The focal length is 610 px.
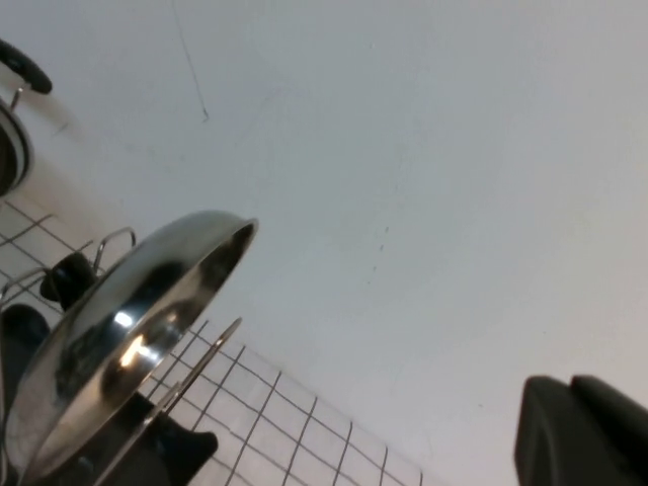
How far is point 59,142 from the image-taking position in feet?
2.002

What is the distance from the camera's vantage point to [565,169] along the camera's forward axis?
19.38 inches

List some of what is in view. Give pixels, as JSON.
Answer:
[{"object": "pot lid", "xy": [133, 339]}]

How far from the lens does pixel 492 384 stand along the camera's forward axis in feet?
2.015

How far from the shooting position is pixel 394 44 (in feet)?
1.570

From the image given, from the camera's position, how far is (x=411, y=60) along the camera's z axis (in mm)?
481

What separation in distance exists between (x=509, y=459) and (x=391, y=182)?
0.334 meters

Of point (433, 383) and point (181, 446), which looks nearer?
point (181, 446)

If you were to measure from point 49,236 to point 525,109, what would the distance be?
0.466m

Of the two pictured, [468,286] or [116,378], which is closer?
[116,378]

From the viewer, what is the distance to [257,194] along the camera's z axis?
584mm

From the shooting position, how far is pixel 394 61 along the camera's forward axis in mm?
485

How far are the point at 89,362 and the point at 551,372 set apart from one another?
439mm

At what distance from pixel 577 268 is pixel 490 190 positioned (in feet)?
0.339

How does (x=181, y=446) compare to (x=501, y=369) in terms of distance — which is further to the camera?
(x=501, y=369)

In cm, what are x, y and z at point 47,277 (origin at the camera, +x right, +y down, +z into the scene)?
(-17.8, 1.4, 40.1)

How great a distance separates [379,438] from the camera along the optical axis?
68.9 centimetres

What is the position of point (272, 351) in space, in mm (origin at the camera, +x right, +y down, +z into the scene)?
(-53, 104, 668)
